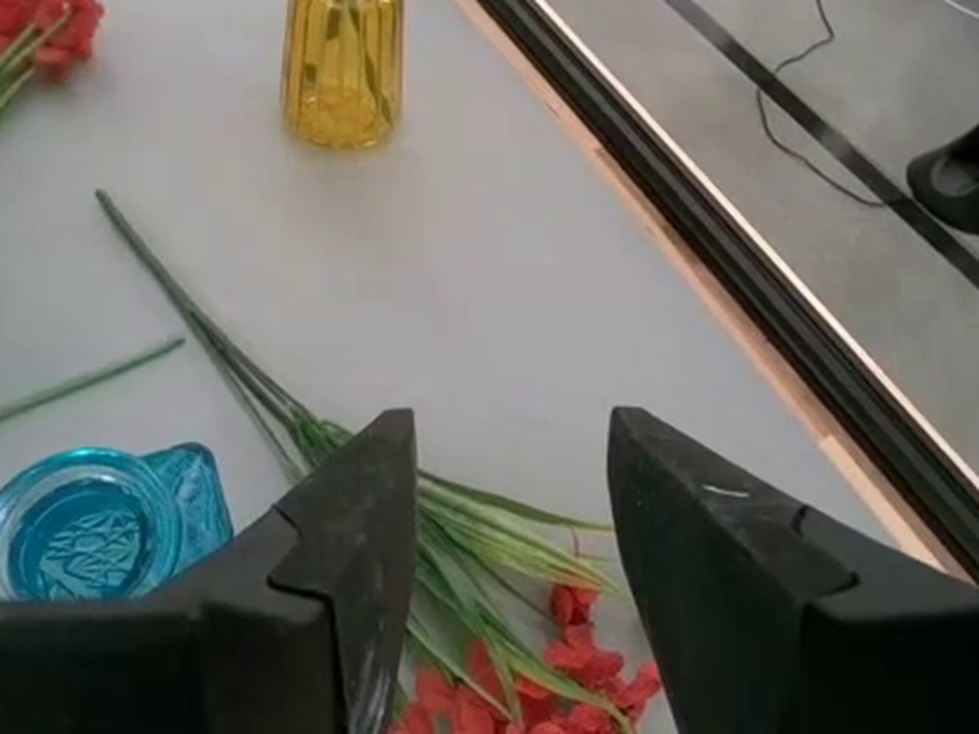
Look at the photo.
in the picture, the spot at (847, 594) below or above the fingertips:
below
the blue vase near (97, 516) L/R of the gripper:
left
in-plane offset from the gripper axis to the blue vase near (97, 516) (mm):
left: 94 and down: 53
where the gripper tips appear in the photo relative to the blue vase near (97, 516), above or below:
above
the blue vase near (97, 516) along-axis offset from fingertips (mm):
59
